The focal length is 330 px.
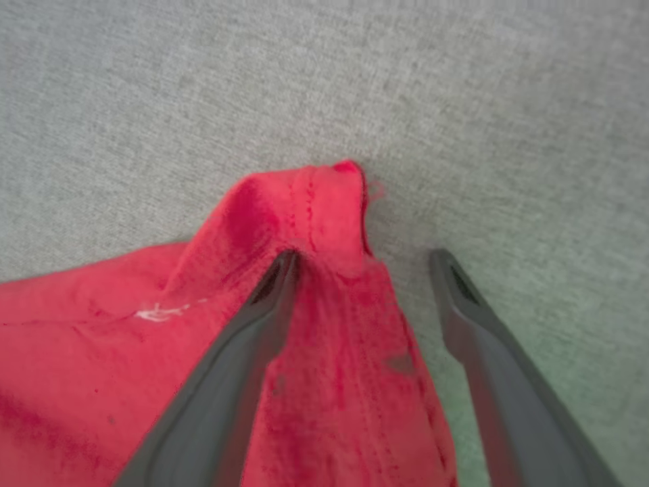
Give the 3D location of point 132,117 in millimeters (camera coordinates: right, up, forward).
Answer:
(-62, 41, 111)

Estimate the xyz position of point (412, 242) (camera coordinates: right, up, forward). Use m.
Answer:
(0.025, 0.000, 0.092)

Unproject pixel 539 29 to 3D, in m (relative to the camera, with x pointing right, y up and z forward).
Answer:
(0.057, 0.057, 0.079)

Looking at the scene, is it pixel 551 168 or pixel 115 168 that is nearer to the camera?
pixel 551 168

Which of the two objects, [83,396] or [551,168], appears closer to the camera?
[551,168]

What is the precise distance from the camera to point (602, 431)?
3.35 inches

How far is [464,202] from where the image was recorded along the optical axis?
8.8 centimetres

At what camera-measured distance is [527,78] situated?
81 mm

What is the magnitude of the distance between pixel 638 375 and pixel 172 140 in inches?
6.08

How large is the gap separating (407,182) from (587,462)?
7.1 cm

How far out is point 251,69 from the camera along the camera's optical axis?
9.9 cm

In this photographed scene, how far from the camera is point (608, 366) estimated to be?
0.083 metres

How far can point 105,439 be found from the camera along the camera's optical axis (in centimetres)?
12.7

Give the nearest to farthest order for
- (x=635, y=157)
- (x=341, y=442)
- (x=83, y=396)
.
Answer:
(x=635, y=157)
(x=341, y=442)
(x=83, y=396)

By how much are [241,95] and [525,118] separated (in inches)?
3.20

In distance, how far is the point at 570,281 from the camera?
0.272ft

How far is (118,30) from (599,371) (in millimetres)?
180

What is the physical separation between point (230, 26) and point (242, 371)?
9.7 centimetres

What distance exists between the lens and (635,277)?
0.079m

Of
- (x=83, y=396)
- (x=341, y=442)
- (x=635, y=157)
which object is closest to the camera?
(x=635, y=157)

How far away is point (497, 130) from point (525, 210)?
0.023 metres

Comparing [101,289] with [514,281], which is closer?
[514,281]

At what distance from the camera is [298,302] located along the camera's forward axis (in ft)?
0.328
